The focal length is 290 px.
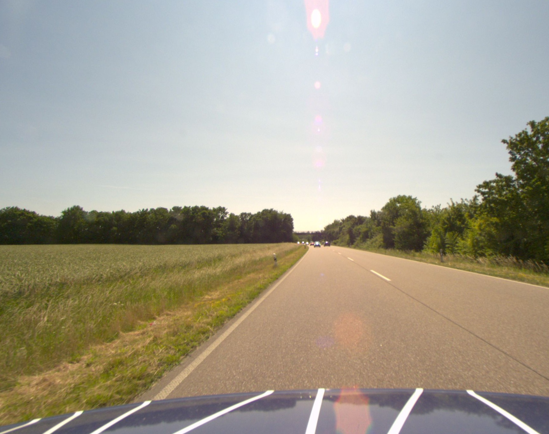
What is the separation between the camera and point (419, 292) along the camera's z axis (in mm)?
8131

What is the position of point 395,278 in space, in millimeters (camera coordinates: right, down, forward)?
(4975, 2531, 11051)

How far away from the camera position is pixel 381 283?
1005 centimetres

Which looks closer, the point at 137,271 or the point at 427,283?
the point at 427,283

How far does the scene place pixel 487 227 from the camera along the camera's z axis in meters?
16.2

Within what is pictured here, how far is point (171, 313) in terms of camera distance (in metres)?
8.07

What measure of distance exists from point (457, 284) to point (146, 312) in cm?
959

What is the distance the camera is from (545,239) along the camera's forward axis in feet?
40.9

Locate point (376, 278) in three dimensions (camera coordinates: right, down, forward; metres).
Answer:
(4.32, 2.58, 11.51)

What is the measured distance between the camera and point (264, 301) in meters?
8.29

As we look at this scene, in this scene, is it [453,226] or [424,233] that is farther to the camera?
[424,233]

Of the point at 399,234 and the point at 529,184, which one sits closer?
the point at 529,184

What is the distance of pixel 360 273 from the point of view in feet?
44.6

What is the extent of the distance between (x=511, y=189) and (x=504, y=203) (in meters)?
0.83

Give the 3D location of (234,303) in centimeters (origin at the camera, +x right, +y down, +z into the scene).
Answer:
(-100, 234, 788)

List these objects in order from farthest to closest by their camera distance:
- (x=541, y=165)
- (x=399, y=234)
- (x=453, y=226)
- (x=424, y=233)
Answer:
(x=399, y=234), (x=424, y=233), (x=453, y=226), (x=541, y=165)

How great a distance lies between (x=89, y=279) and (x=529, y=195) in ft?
64.6

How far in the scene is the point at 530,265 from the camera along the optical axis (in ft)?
42.5

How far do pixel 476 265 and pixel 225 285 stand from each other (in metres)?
13.8

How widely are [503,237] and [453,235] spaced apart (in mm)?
8241

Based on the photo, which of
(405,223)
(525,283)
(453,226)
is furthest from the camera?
(405,223)

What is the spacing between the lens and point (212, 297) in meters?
10.0

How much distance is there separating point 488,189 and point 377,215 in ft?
181
